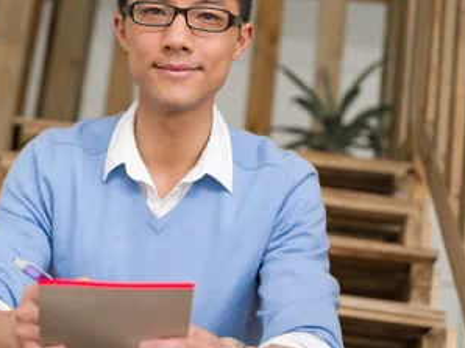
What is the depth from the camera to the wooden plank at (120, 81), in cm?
432.4
